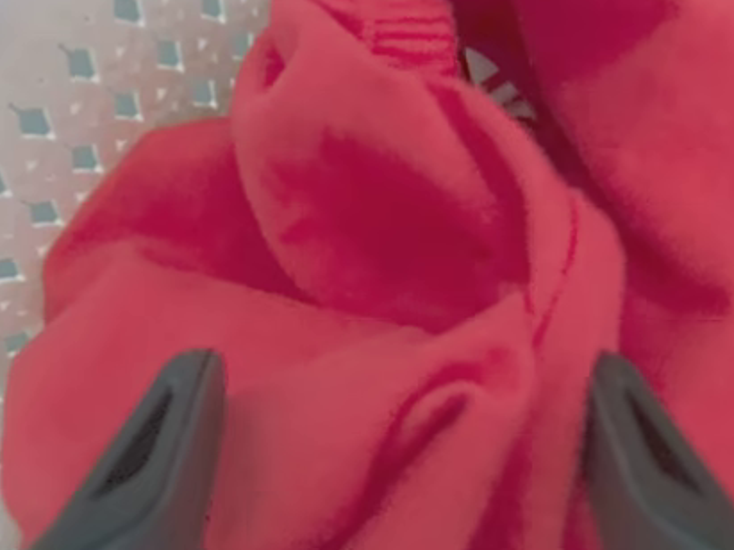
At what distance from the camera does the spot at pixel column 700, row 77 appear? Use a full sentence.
The spot at pixel column 700, row 77 sits 11.7 cm from the camera.
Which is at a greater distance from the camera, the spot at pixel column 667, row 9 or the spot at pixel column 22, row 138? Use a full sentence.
Between the spot at pixel column 667, row 9 and the spot at pixel column 22, row 138, the greater distance from the camera belongs to the spot at pixel column 22, row 138.
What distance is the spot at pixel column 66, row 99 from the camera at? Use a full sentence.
The spot at pixel column 66, row 99 lies at roughly 15.7 cm from the camera.
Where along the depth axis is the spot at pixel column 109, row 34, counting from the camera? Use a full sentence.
The camera sees the spot at pixel column 109, row 34 at a depth of 15.5 cm.
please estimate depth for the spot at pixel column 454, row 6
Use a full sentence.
The range from the camera to the spot at pixel column 454, row 6 is 14.2 cm.
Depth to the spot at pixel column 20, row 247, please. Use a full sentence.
Looking through the camera, the spot at pixel column 20, row 247 is about 16.8 cm away.
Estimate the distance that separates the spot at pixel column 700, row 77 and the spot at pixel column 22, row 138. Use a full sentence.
The distance separating the spot at pixel column 700, row 77 and the spot at pixel column 22, row 138 is roughly 11.2 cm.
